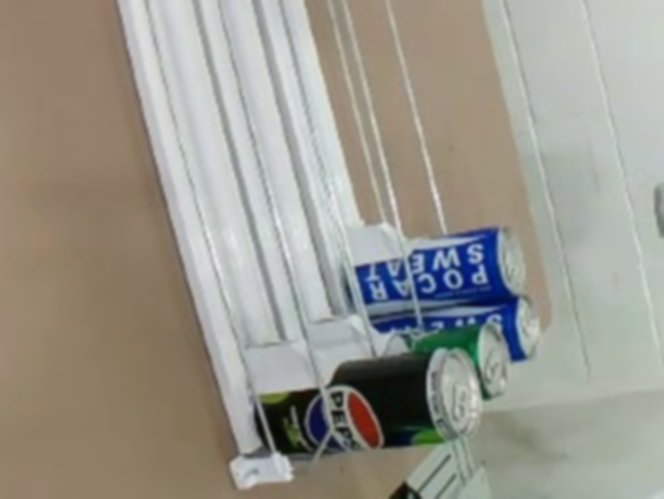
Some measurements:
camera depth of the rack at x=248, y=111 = 24 inches
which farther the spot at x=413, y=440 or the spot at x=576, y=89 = the spot at x=576, y=89
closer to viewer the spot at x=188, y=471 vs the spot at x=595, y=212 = the spot at x=188, y=471
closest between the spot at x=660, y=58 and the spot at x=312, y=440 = the spot at x=312, y=440
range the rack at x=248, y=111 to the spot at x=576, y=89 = 61 inches
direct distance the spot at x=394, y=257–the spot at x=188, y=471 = 9 inches
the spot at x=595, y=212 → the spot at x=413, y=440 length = 65 inches
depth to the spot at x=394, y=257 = 26 inches
